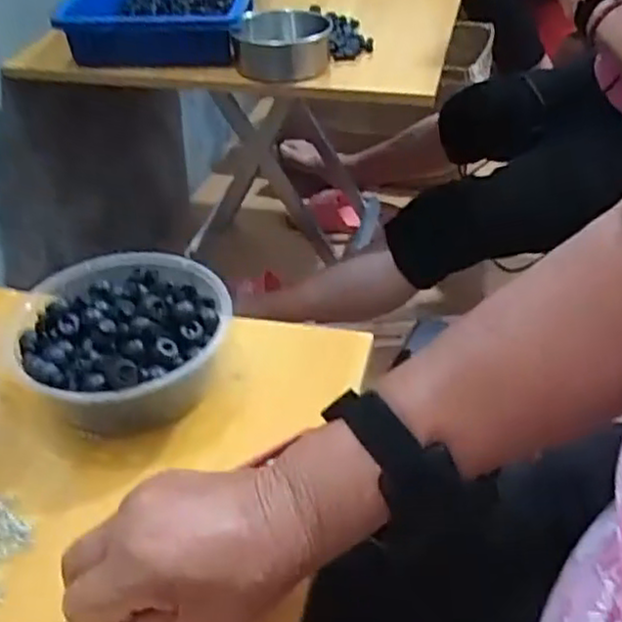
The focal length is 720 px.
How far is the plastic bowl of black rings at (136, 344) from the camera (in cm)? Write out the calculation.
Edges: (14, 340), (224, 340)
Actual size: about 14.0 cm
Size in pixels = 224 - 14 = 210 px
Distance = focal length * actual size / size in pixels = 720 * 14.0 / 210 = 48.0 cm
